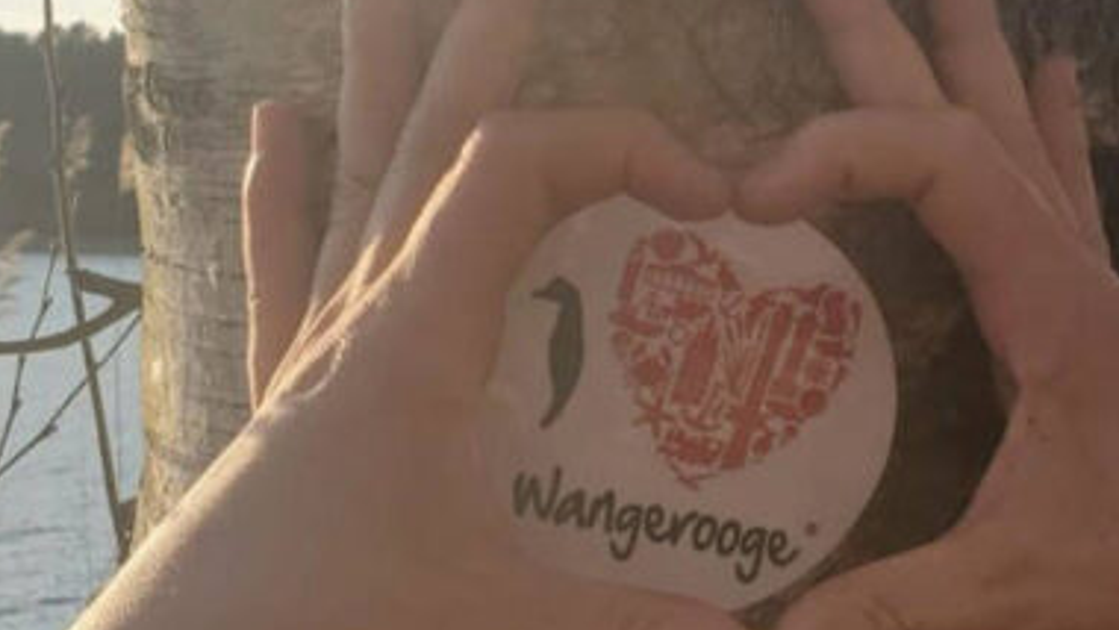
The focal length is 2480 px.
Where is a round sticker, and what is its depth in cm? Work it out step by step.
Pixel: (687, 404)
Edge pixels: (490, 384), (893, 422)
Apparent size = √((893 - 490)² + (422 - 384)²) = 405 px
True size ≈ 10.3 cm
Distance = focal length × true size / apparent size = 2480 × 10.3 / 405 = 63.1 cm
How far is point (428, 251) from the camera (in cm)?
58.8
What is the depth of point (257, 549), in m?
0.574
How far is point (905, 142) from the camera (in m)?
0.615
